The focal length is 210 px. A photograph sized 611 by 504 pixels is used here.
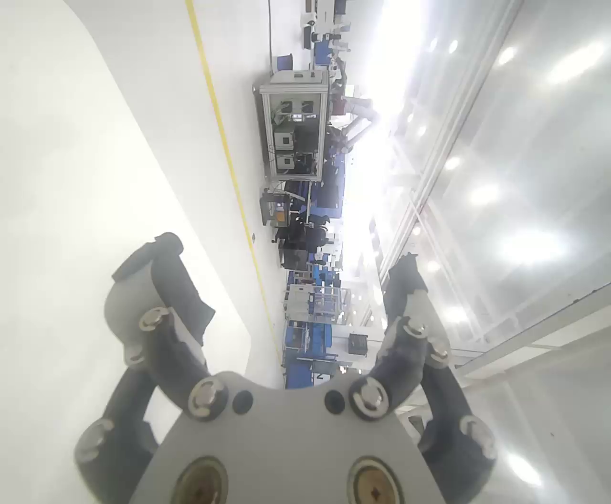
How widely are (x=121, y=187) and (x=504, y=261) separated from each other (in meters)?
5.948

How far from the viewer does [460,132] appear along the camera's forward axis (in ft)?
17.070

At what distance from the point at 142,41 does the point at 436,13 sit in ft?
22.294

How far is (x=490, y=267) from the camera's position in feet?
14.822

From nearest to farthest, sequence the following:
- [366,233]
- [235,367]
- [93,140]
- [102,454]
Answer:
1. [102,454]
2. [93,140]
3. [235,367]
4. [366,233]

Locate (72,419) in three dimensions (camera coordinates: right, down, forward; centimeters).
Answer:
(-24.5, 18.7, 23.6)

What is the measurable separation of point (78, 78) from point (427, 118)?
7735 millimetres

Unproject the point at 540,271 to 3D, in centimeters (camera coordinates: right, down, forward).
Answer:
(425.5, 36.9, 368.2)

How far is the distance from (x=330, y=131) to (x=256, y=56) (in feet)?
4.779

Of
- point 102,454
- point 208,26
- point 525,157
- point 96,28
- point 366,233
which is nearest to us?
point 102,454

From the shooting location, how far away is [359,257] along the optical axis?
704.4 centimetres

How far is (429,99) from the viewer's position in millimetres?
5707

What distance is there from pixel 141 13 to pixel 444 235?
669.1cm

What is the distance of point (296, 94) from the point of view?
2.689 m

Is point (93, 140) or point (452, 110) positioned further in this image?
point (452, 110)

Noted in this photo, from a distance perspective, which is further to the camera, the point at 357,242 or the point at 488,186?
the point at 357,242

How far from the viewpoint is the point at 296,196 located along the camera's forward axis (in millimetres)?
3472

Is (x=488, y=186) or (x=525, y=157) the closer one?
(x=525, y=157)

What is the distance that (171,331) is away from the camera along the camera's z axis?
0.250ft

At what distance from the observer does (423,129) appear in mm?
6062

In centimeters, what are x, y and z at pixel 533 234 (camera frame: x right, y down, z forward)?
(420.7, -28.6, 373.4)

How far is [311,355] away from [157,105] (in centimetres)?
666.9

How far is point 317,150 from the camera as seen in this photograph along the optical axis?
3.290m
